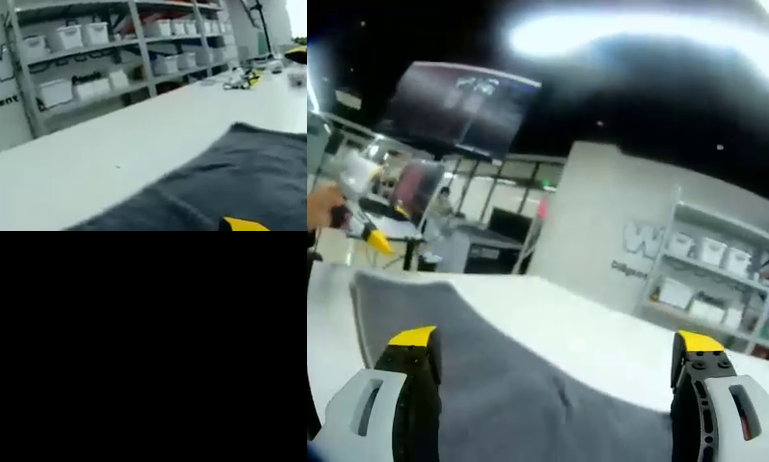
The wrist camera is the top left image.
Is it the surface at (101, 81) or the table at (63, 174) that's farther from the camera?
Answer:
the surface at (101, 81)
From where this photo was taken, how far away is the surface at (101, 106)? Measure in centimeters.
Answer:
~330.1 centimeters
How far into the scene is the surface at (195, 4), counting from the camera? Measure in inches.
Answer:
~160.8 inches
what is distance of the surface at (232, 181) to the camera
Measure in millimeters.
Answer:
~424 millimeters
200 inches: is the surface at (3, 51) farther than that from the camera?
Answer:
no
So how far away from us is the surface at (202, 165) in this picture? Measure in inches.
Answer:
~20.1 inches
